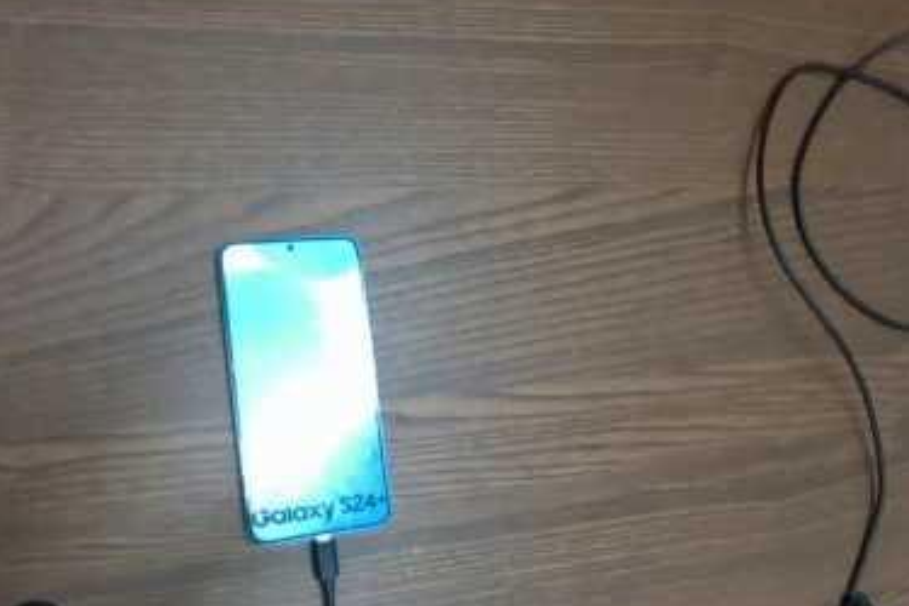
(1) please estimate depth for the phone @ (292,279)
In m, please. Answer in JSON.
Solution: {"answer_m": 0.415}
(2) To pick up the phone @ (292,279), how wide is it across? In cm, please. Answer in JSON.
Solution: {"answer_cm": 7.4}
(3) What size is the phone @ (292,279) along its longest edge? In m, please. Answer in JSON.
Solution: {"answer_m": 0.155}
